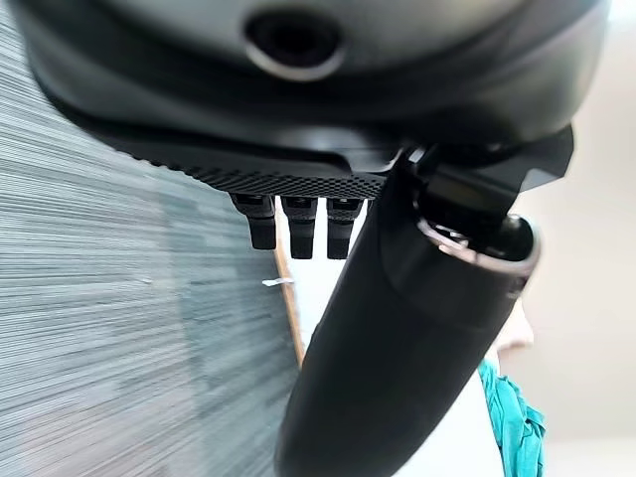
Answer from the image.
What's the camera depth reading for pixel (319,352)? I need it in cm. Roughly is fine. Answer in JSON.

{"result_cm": 8}

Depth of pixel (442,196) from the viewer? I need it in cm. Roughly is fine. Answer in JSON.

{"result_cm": 8}

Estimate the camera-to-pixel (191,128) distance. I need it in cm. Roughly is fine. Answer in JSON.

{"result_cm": 6}

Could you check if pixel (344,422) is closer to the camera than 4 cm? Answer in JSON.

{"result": false}

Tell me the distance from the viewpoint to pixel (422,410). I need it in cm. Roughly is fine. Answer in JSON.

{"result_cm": 8}

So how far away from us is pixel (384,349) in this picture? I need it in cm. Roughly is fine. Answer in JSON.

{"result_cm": 7}

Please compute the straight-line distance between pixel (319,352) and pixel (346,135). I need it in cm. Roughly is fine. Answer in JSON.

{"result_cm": 6}

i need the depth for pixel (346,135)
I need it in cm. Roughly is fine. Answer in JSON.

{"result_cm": 6}

